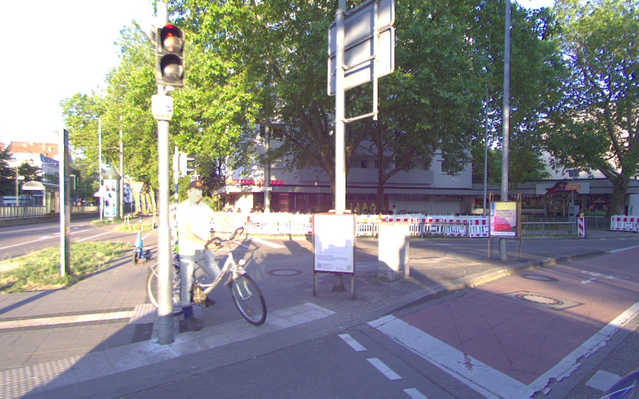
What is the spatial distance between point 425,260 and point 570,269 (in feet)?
11.7

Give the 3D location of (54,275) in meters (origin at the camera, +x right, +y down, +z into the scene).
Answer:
(-5.23, 1.43, 7.36)

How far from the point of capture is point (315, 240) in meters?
6.03

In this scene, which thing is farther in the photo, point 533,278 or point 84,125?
point 84,125

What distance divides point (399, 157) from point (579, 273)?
29954 mm

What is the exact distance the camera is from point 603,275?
9.20 metres

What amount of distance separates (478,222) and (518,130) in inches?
858

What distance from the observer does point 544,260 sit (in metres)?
10.4

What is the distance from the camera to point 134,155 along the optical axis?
40.3 m

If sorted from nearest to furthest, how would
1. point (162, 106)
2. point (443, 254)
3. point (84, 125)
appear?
point (162, 106)
point (443, 254)
point (84, 125)

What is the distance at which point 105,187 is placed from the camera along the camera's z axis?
3658cm

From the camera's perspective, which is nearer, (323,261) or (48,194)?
(323,261)

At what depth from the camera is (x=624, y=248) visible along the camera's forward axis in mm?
15591

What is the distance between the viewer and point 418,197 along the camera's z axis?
4340 cm

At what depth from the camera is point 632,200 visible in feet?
129

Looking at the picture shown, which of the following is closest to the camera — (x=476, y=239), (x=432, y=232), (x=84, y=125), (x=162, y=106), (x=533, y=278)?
(x=162, y=106)

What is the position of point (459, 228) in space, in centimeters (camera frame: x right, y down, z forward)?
(876, 178, 2502)

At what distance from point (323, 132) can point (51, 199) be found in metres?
28.8

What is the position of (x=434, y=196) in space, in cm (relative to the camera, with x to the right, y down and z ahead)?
(1247, -30, 4337)

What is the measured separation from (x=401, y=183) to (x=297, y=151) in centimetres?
1883

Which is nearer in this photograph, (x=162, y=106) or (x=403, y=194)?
(x=162, y=106)

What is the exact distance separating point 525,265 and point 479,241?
9.61 metres

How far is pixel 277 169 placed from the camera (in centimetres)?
3752
